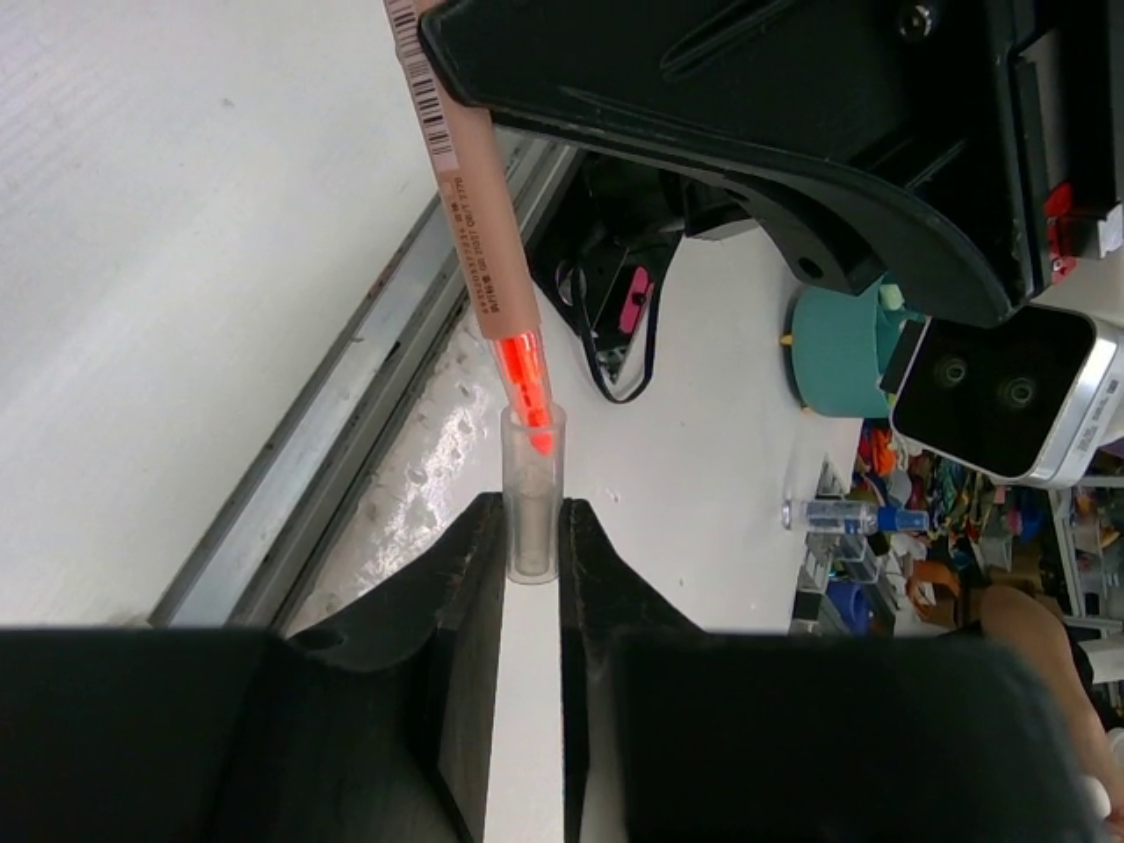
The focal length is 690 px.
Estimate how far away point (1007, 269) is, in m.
0.133
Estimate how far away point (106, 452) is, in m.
0.237
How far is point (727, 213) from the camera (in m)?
0.382
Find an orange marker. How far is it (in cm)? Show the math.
Position in the image: (459, 132)
Edge pixels: (448, 218), (511, 200)
Span in pixels = √((511 - 448)² + (218 - 200)²) = 66 px
Actual span ≈ 1.0 cm
Depth = focal length · actual span / span in pixels = 690 · 1.0 / 66 = 10.5 cm
